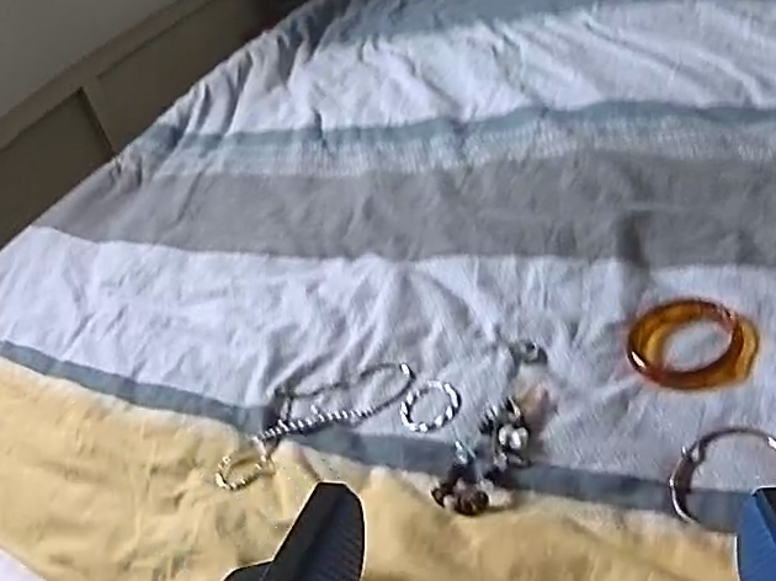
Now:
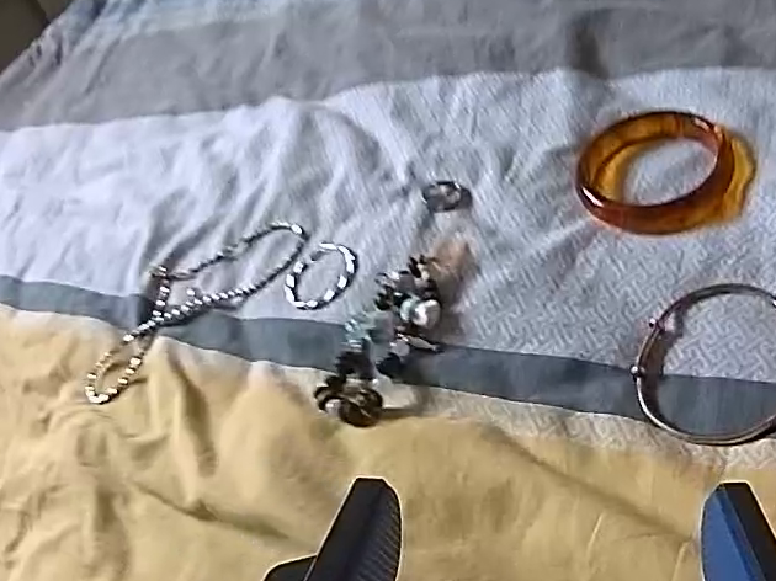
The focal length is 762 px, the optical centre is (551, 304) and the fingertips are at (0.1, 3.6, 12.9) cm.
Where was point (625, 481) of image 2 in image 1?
[665, 555]
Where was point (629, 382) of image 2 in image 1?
[667, 491]
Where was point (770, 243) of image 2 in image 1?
[767, 398]
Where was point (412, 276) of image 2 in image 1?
[507, 412]
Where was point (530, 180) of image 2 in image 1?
[592, 346]
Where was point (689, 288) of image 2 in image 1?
[709, 429]
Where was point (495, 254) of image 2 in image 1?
[568, 399]
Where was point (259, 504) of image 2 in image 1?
[396, 565]
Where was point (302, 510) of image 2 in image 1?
[433, 570]
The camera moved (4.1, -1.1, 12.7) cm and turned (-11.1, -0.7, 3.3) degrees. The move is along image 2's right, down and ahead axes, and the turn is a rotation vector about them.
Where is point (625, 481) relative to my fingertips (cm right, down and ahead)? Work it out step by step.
In image 1: (665, 555)
Lens distortion: too large to triangulate
Estimated depth: about 25.6 cm
Right of the camera: about 2.5 cm
Down from the camera: about 6.1 cm
Offset = (right, down, depth) - fingertips = (2.5, 6.1, 25.6) - (0.1, 3.6, 12.9) = (2.4, 2.5, 12.7) cm
Would the fingertips close on that exact spot? no
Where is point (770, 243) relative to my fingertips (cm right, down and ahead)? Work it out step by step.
In image 1: (767, 398)
Lens distortion: small
Corrected for the turn = (767, 398) rotated by (11.1, 0.7, -3.3) degrees = (777, 237)
Disparity in x = 777 - 770 = 7 px, too small to triangulate
Estimated depth: about 30.4 cm
Right of the camera: about 9.0 cm
Down from the camera: about -2.5 cm
Offset = (right, down, depth) - fingertips = (9.0, -2.5, 30.4) - (0.1, 3.6, 12.9) = (8.9, -6.1, 17.5) cm
Would the fingertips close on that exact spot? no
